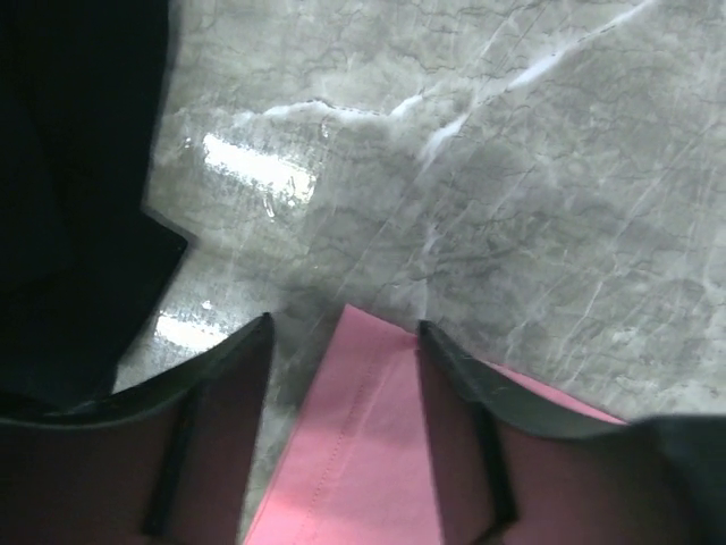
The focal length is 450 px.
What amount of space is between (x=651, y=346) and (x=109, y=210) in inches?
7.66

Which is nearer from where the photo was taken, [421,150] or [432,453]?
[432,453]

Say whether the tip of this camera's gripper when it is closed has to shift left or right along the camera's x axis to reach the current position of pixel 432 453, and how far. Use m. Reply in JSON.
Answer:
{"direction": "right", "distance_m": 0.025}

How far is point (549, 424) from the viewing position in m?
0.067

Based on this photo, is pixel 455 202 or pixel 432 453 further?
pixel 455 202

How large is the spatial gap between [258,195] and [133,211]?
0.130 ft

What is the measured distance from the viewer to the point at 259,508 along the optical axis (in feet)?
0.558

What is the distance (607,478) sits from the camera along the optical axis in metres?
0.041

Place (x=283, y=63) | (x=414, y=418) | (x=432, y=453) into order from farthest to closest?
(x=414, y=418) > (x=283, y=63) > (x=432, y=453)

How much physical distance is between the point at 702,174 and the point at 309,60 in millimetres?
141

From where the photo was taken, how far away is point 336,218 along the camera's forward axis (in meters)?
0.153

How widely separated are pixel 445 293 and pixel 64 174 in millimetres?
128

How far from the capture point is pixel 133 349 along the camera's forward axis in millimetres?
158

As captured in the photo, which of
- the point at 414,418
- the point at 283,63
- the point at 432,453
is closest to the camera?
the point at 432,453

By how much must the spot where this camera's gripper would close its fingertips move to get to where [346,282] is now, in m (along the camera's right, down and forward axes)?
(0.001, -0.015, 0.007)

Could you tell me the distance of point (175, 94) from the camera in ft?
0.474

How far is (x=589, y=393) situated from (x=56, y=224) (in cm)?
19.1

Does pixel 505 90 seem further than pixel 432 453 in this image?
Yes

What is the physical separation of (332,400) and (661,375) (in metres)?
0.124

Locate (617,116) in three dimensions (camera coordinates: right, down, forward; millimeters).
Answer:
(87, -54, 149)

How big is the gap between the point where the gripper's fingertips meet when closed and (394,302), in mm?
21

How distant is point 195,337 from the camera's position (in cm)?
15.8

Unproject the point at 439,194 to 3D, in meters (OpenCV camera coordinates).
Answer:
(0.027, -0.028, 0.152)

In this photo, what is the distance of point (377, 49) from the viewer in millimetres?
144

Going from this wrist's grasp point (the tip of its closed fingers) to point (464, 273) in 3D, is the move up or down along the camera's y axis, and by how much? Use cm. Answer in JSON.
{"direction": "up", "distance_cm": 1.8}

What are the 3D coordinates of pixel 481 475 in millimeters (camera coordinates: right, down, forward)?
(19, 32, 71)

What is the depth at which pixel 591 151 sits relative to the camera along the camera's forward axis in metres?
0.151
